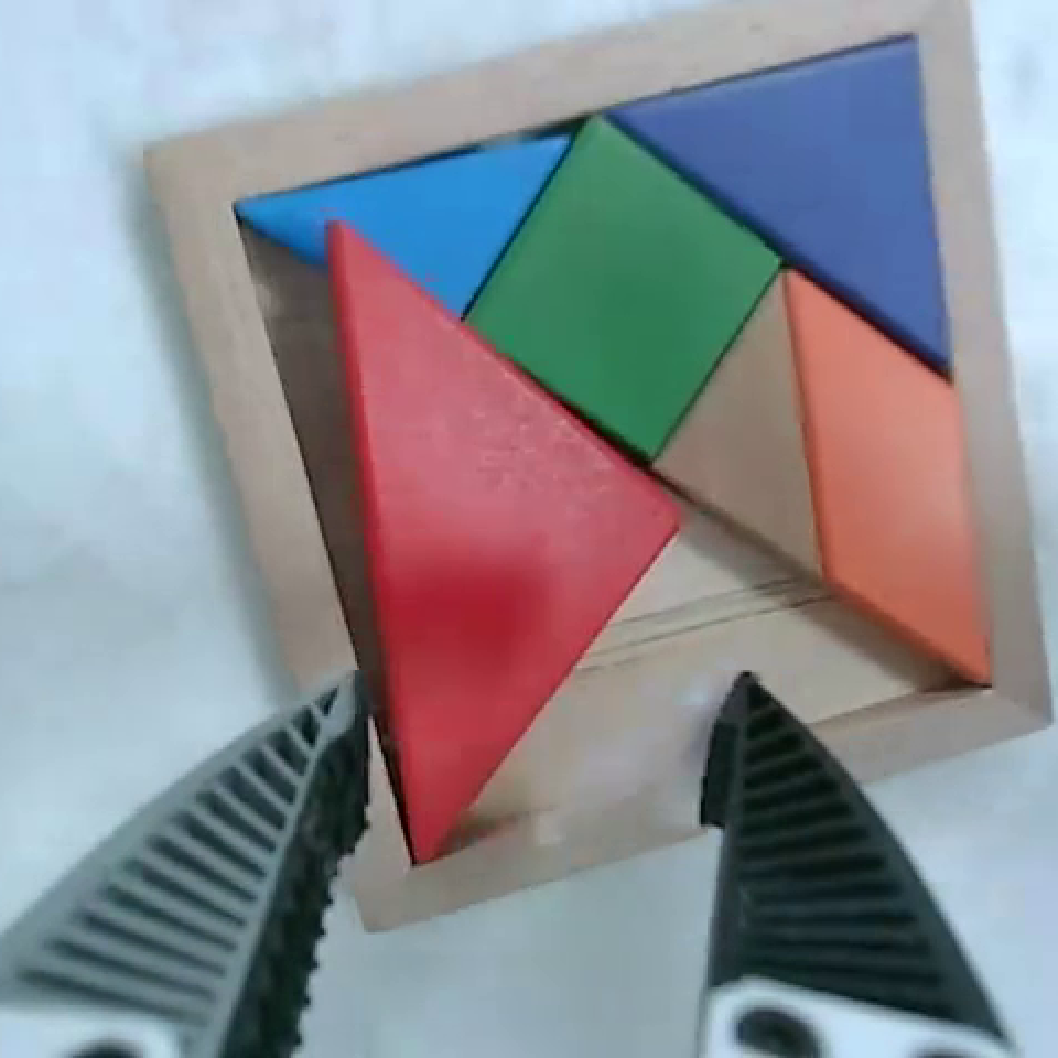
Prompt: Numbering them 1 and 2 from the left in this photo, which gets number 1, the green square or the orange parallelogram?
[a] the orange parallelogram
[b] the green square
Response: b

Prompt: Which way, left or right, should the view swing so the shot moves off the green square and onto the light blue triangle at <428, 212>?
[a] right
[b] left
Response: b

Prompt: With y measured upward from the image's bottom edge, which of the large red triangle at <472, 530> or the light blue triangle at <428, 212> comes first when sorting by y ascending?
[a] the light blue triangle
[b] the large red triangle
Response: b

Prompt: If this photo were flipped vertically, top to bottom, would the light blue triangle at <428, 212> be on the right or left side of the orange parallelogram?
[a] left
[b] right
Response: a

